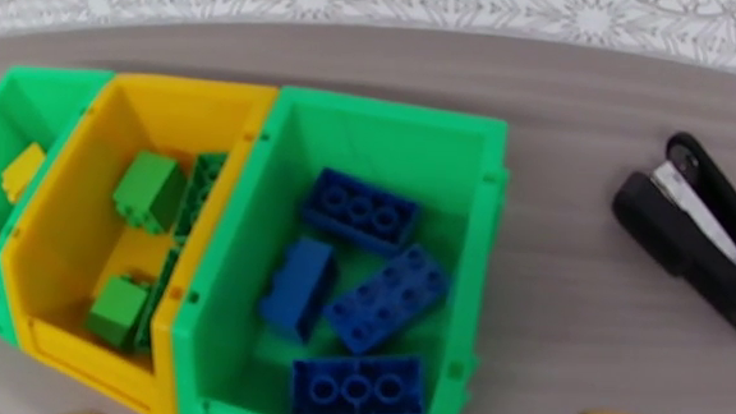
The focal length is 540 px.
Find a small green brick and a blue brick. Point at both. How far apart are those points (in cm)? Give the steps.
Small green brick: at (118, 311), depth ~ 28.5 cm
Blue brick: at (348, 208), depth ~ 30.4 cm
Offset across the image ~ 14.7 cm
Depth offset = 30.4 - 28.5 = 1.9 cm
Total distance = sqrt(offset across the image**2 + depth offset**2) = sqrt(14.7**2 + 1.9**2) = 14.8 cm
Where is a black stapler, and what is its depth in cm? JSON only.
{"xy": [681, 211], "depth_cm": 26.7}
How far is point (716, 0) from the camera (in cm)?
33.7
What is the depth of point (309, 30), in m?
0.430
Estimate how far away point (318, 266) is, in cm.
27.0
